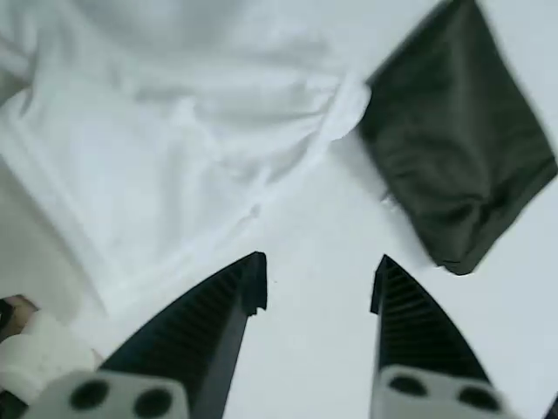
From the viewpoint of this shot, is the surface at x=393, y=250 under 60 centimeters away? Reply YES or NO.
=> YES
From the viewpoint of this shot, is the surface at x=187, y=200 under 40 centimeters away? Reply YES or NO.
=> YES
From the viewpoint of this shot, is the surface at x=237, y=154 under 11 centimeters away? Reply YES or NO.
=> NO
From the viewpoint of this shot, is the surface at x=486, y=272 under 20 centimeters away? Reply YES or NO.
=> NO
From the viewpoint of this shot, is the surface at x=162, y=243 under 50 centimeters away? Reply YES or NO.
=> YES
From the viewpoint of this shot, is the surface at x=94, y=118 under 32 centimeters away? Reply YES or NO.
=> YES
